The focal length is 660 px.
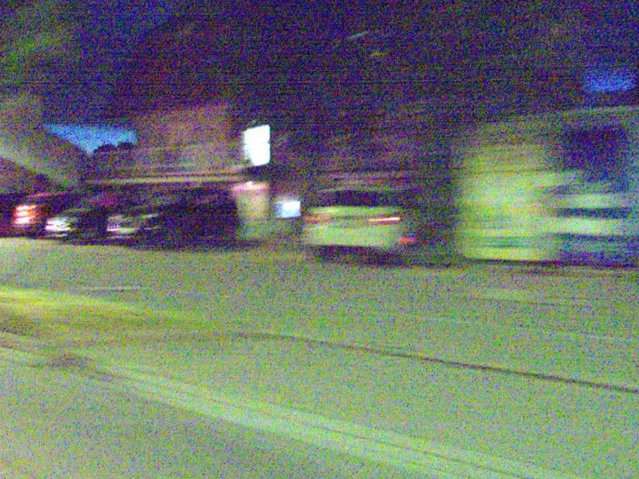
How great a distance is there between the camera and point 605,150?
1053 cm

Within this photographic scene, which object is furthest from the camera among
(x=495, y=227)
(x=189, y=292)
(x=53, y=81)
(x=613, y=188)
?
(x=495, y=227)

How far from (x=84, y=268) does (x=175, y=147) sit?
15.4 meters

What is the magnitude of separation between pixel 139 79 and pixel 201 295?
22.8 m

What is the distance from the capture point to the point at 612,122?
10.2 meters

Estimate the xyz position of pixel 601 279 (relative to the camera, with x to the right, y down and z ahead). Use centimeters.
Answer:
(378, 51, 993)

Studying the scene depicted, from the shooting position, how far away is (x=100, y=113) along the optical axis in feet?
96.8

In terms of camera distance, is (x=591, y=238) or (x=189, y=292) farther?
(x=591, y=238)

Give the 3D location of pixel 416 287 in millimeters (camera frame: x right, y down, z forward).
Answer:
(1293, 631, 9496)

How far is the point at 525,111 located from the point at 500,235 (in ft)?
7.85

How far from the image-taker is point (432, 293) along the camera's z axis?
8960 mm

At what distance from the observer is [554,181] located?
10.6m

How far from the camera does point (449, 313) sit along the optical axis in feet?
25.7

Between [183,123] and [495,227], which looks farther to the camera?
[183,123]

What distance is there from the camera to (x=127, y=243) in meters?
17.8

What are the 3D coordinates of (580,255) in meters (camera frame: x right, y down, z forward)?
(3.74, 0.20, 10.52)

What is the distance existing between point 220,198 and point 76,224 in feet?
14.3

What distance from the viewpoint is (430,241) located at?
12.4m

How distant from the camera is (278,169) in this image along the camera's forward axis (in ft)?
82.2

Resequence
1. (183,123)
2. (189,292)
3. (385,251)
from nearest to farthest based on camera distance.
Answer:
(189,292), (385,251), (183,123)

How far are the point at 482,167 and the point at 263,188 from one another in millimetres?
15101

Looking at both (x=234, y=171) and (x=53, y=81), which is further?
(x=234, y=171)

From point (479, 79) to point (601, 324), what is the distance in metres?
4.64
